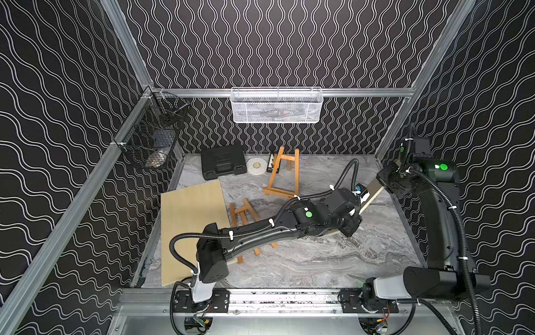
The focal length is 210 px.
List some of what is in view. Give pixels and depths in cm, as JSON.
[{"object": "white tape roll", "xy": [255, 165], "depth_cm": 117.9}, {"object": "black plastic tool case", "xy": [216, 162], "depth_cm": 112.0}, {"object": "small black tray box", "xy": [269, 169], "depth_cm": 114.3}, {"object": "white wire mesh basket", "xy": [287, 103], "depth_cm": 61.1}]
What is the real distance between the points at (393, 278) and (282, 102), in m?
0.584
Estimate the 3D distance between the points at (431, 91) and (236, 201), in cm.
98.3
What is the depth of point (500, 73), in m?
0.599
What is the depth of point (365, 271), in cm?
83.0
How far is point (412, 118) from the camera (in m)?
0.996
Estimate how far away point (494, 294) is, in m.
0.602
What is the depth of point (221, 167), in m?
1.110
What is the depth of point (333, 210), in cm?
50.2
